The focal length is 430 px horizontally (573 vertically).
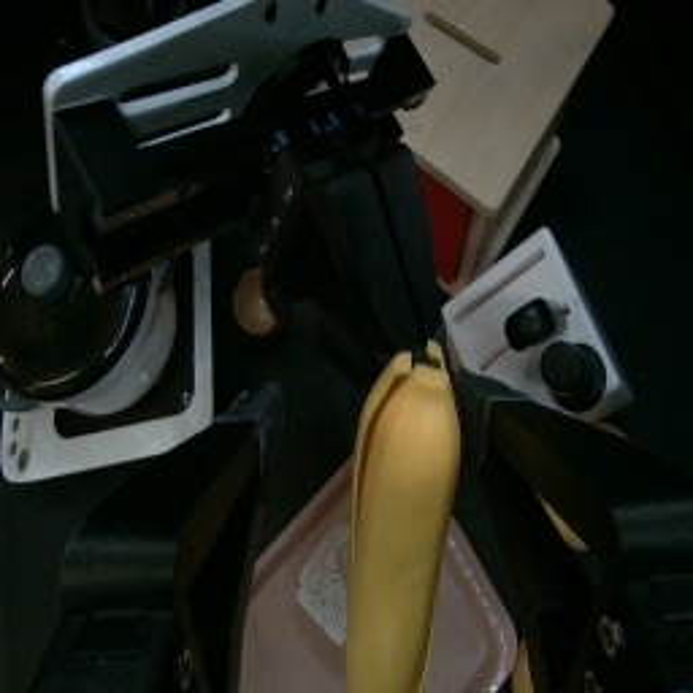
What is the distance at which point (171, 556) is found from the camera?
0.231ft

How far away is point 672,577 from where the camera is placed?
0.235ft

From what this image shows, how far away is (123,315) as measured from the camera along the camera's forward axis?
0.27m

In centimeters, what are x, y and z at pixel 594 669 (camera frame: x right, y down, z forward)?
(4.7, 4.6, 8.0)

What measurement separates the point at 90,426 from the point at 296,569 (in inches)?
6.79

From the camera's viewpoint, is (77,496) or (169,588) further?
(77,496)

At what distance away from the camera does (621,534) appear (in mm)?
71

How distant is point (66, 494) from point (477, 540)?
1.032 feet

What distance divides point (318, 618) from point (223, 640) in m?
0.17

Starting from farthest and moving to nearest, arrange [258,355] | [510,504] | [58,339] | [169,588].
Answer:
[258,355], [58,339], [510,504], [169,588]

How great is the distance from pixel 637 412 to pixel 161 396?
0.35m

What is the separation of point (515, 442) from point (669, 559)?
0.121ft

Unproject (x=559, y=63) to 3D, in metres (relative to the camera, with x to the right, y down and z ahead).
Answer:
(0.131, -0.131, 0.262)

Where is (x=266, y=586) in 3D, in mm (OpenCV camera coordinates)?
(-58, 128, 299)

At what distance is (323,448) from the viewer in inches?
12.70

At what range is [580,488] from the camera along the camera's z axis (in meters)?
0.08

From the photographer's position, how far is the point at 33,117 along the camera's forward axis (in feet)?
1.44

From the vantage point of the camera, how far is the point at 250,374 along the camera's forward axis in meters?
0.34

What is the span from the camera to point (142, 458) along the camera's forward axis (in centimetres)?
32.9

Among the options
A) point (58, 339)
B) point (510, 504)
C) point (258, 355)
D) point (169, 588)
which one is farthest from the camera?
point (258, 355)

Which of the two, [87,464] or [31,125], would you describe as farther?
[31,125]

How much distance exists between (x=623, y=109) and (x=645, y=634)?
1.353 ft

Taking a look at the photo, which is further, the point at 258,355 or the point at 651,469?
the point at 258,355
